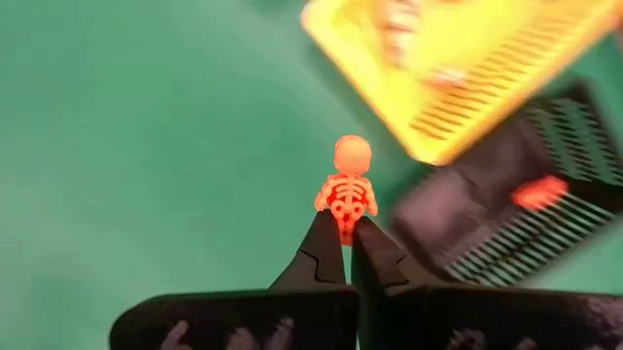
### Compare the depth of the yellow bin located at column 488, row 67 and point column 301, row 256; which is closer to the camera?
point column 301, row 256

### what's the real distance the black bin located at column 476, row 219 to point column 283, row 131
roughly 17.3 centimetres

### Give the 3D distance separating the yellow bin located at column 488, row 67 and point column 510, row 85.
roughly 3.2 centimetres

